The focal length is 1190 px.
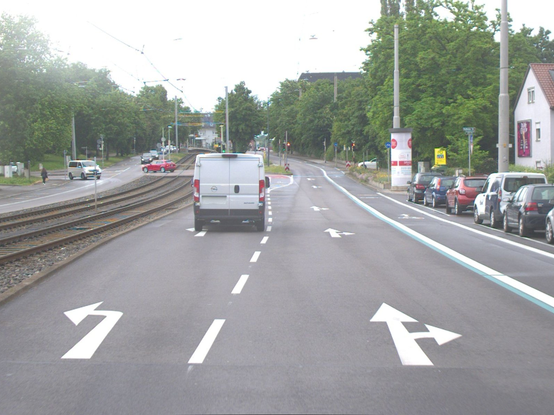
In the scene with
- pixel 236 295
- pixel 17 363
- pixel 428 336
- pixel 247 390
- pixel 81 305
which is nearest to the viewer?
pixel 247 390

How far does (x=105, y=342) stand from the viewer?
439 inches

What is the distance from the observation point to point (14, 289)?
15.5 m

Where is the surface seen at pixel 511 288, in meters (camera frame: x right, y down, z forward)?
(3.36, 1.15, 16.98)

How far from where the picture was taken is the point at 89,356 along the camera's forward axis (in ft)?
33.7

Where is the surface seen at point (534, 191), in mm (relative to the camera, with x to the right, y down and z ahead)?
(6873, -425, 31732)

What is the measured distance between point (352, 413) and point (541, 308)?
7195mm

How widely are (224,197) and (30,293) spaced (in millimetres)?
17232

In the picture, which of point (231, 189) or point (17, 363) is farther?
point (231, 189)

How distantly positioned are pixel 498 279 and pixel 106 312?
7.33m

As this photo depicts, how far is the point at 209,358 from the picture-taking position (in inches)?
403

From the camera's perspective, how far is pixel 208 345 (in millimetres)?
10911

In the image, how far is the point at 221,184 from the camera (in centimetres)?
3267

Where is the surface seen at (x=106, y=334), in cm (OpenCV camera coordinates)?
(-168, 125, 1170)

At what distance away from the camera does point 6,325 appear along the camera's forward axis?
12.6 meters

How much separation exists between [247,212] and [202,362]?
22.8 meters

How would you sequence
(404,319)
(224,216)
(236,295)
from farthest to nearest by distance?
(224,216) → (236,295) → (404,319)

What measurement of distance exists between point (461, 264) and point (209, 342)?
11.2m

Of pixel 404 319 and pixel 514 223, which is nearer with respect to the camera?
pixel 404 319

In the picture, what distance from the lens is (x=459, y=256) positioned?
78.3 ft

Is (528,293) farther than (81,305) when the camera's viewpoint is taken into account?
Yes

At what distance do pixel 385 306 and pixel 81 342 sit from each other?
15.1 feet

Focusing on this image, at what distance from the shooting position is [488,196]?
131 feet
